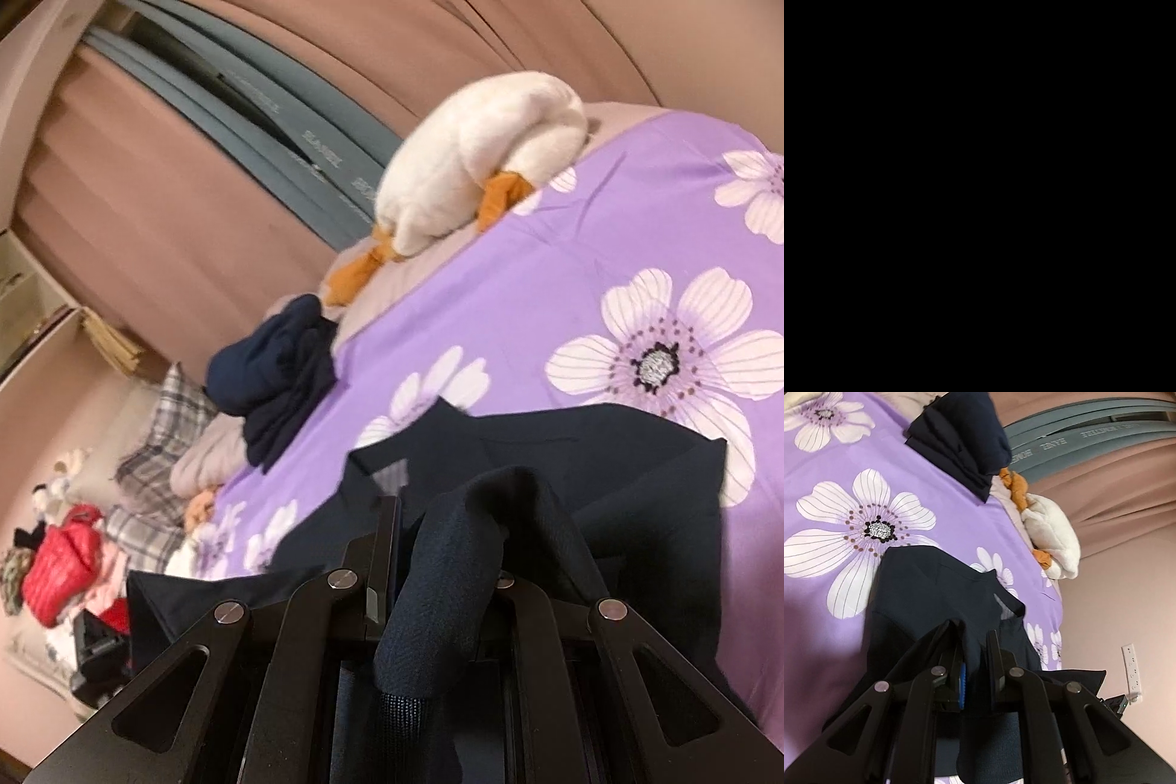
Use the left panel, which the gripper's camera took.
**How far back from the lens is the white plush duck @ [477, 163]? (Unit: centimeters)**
~48.9 centimeters

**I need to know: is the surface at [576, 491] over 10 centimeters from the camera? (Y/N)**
Y

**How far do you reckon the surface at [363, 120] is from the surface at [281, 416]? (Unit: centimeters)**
~95.4 centimeters

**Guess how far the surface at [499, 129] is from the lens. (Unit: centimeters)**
~43.9 centimeters

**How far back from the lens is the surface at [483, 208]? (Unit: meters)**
~0.520 meters

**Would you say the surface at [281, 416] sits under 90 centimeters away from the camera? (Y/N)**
Y

